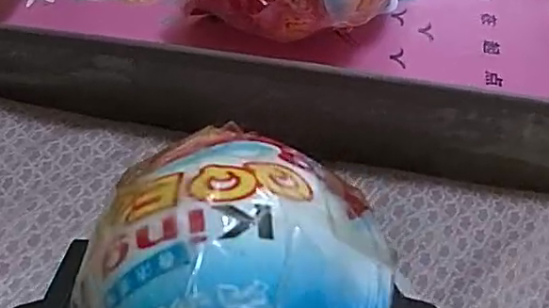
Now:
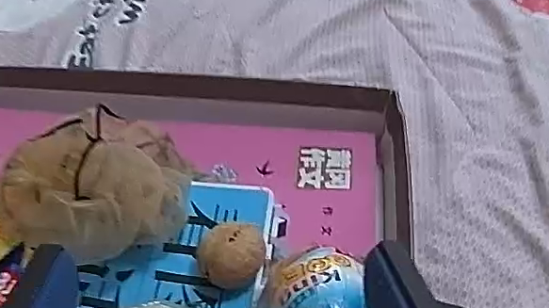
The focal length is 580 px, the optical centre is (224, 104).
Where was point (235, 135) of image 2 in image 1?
out of view
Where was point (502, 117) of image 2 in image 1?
out of view
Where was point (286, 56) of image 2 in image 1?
out of view
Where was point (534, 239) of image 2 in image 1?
out of view
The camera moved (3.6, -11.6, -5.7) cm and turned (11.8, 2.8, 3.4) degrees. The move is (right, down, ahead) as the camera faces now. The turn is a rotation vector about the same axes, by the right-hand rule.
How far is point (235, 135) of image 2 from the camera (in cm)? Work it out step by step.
In image 1: out of view, so can't triangulate
Estimated depth ≈ 35.1 cm
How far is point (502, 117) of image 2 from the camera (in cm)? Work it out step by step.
In image 1: out of view, so can't triangulate
Estimated depth ≈ 34.6 cm
